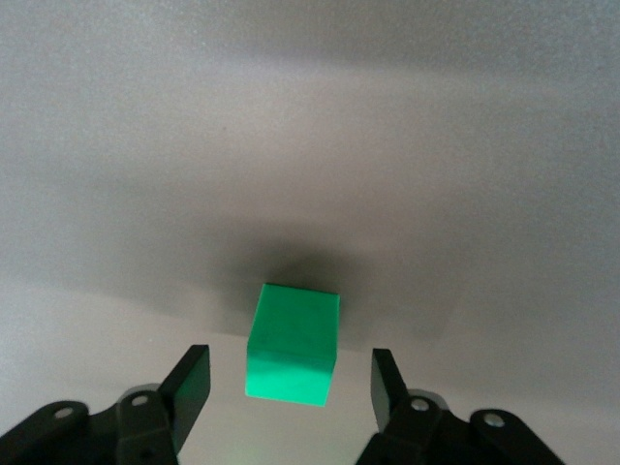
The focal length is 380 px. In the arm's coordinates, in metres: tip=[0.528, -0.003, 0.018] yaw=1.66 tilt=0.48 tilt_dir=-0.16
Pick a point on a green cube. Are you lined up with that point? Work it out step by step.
Green cube: pixel (293, 341)
Spot straight below the gripper: (288, 378)
Error right in the image ≈ 0.003 m
Error up in the image ≈ 0.027 m
Image right, in the arm's axes = (cos(yaw), sin(yaw)) = (cos(1.66), sin(1.66)) = (-0.089, 0.996)
Image up, in the arm's axes = (-sin(yaw), cos(yaw)) = (-0.996, -0.089)
Move = error right * image right + error up * image up = 0.003 * (-0.089, 0.996) + 0.027 * (-0.996, -0.089) = (-0.027, 0.001) m
Goal = tip + move = (0.528, -0.003) + (-0.027, 0.001) = (0.501, -0.002) m
Length of the move = sqrt((-0.027)^2 + 0.001^2) = 0.027 m
Lined up (within 0.02 m)? 0.027 >= 0.02, so no
